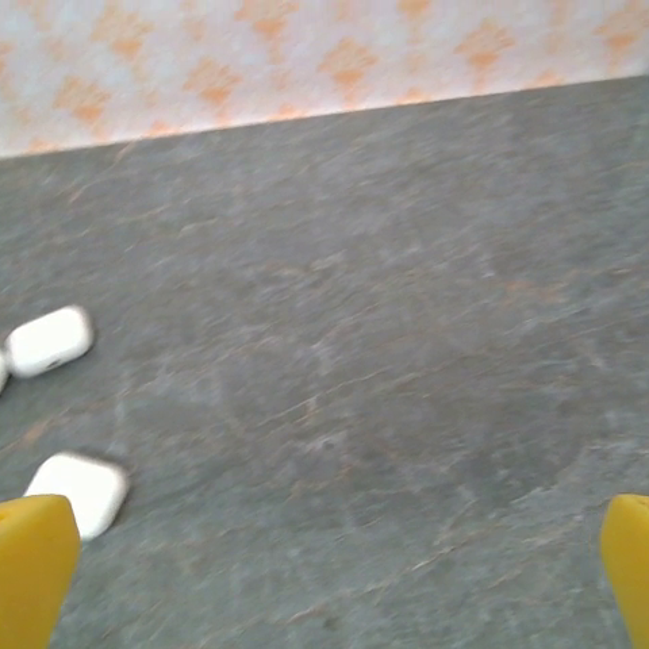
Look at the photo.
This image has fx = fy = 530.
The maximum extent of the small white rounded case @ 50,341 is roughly 63 mm.
